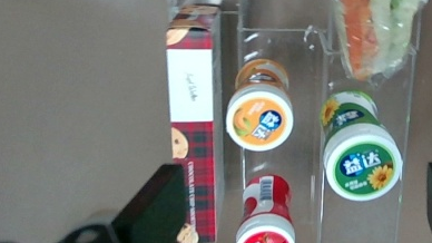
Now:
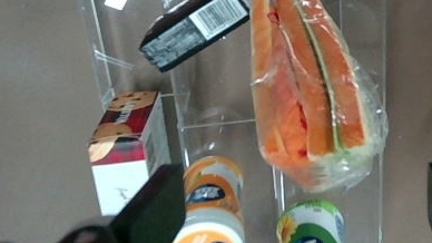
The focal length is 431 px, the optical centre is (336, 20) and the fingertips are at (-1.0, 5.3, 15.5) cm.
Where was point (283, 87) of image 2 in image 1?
out of view
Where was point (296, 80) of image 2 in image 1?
out of view
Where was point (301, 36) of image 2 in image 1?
out of view
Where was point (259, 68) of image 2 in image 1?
out of view
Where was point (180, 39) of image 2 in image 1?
out of view
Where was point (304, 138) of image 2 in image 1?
out of view
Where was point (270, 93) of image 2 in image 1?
out of view
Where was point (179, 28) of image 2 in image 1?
out of view
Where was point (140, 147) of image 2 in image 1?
[209, 38]
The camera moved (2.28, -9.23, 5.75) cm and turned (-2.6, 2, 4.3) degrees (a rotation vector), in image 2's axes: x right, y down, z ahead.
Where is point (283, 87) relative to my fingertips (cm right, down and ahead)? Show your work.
Match in image 1: out of view, so can't triangulate
Depth by eye ≈ 20.9 cm
Right of the camera = (x − centre x) × depth ÷ focal length = (283 − 336) × 20.9 ÷ 431 = -2.6 cm
Down from the camera = (y − centre y) × depth ÷ focal length = (87 − 20) × 20.9 ÷ 431 = 3.2 cm
From the fingertips = (right, down, depth) − fingertips = (-2.6, 3.2, 20.9) − (-1.0, 5.3, 15.5) = (-1.6, -2.1, 5.4) cm
Between the fingers? no
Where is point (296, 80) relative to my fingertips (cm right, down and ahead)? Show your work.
Match in image 1: out of view, so can't triangulate
Depth by eye ≈ 21.0 cm
Right of the camera = (x − centre x) × depth ÷ focal length = (296 − 336) × 21.0 ÷ 431 = -1.9 cm
Down from the camera = (y − centre y) × depth ÷ focal length = (80 − 20) × 21.0 ÷ 431 = 2.9 cm
From the fingertips = (right, down, depth) − fingertips = (-1.9, 2.9, 21.0) − (-1.0, 5.3, 15.5) = (-0.9, -2.4, 5.5) cm
Between the fingers? no
